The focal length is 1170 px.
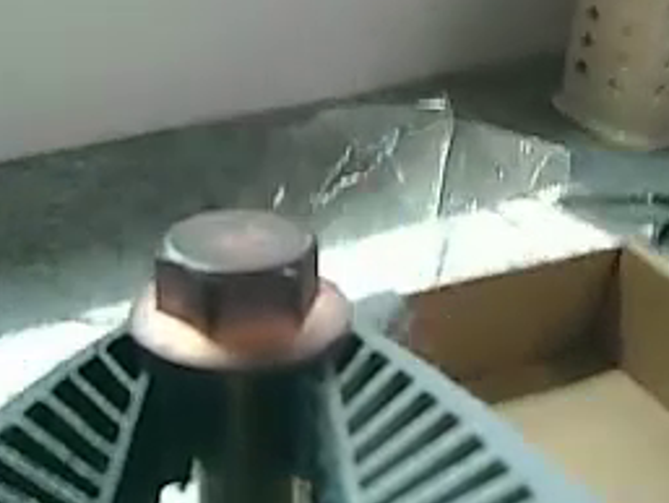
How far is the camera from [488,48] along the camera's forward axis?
67.6 cm

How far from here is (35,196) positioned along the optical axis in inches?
19.82

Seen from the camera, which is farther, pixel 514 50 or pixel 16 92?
pixel 514 50

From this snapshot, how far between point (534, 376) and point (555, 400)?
1.3 cm

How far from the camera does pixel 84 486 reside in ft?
0.314

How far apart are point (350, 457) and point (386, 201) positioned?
0.418m

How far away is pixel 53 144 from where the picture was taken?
536 mm

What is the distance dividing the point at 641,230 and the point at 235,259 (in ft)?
1.511

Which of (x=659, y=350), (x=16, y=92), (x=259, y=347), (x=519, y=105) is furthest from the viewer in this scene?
(x=519, y=105)

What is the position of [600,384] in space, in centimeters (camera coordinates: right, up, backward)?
(9.6, -4.8, -43.8)

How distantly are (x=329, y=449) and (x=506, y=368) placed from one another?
13.44 inches

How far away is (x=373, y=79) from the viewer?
0.636 m

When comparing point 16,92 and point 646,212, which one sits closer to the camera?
point 16,92

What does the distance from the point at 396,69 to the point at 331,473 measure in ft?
1.833

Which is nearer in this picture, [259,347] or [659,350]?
[259,347]

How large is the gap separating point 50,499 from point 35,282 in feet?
1.216

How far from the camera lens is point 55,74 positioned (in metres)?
0.517

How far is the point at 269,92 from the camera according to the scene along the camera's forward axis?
59.6cm

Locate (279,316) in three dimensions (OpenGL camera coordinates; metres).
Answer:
(-0.005, -0.006, -0.105)

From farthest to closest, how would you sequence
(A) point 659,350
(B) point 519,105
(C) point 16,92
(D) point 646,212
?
(B) point 519,105, (D) point 646,212, (C) point 16,92, (A) point 659,350

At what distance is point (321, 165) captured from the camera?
1.755 feet

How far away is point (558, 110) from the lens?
64.0 centimetres

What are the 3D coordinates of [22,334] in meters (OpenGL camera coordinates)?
(-0.113, -0.030, -0.424)
